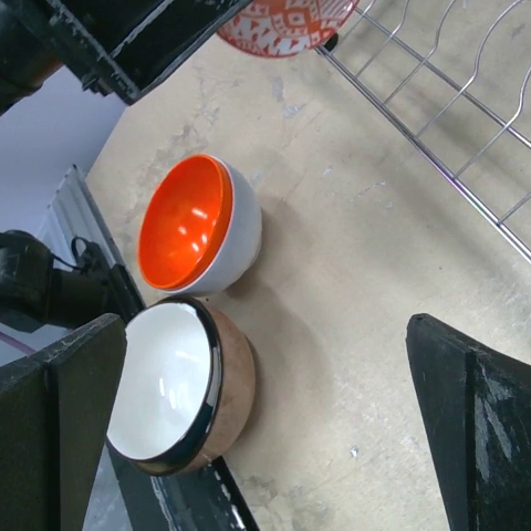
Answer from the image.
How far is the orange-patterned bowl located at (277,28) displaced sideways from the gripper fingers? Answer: right by 0.5 cm
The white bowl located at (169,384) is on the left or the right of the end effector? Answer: left
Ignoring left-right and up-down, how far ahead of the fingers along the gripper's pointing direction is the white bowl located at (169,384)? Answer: approximately 7.0 cm
